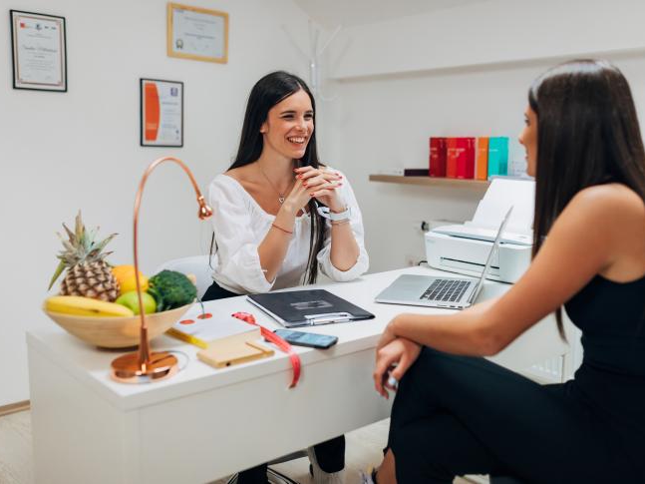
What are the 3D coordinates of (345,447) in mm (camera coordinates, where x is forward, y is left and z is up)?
(2507, -88, -785)

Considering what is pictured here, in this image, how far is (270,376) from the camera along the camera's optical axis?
134cm

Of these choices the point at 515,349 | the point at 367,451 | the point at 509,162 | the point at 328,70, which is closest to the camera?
the point at 515,349

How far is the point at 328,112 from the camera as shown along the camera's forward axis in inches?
162

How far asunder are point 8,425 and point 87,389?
1.87 metres

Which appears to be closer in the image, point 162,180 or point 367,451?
point 367,451

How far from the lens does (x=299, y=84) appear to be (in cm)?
230

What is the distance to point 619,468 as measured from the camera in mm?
1192

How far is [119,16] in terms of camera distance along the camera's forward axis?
3112 mm

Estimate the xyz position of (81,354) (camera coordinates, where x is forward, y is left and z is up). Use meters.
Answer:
(1.33, 0.49, -0.23)

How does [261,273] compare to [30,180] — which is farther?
[30,180]

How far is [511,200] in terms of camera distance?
2.25 m

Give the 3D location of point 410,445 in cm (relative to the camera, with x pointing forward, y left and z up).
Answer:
(137, -18, -42)

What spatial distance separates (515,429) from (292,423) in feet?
1.51

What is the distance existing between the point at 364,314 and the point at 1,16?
2.14m

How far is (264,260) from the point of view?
2.04 meters

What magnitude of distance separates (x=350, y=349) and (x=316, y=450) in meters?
0.90

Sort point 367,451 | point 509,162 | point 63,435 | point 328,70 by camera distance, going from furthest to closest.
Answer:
1. point 328,70
2. point 509,162
3. point 367,451
4. point 63,435

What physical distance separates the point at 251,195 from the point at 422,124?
169 centimetres

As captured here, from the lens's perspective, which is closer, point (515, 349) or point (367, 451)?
point (515, 349)

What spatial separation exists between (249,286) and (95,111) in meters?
1.54

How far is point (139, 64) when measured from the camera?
3.22m

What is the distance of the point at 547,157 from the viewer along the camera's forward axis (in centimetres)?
126
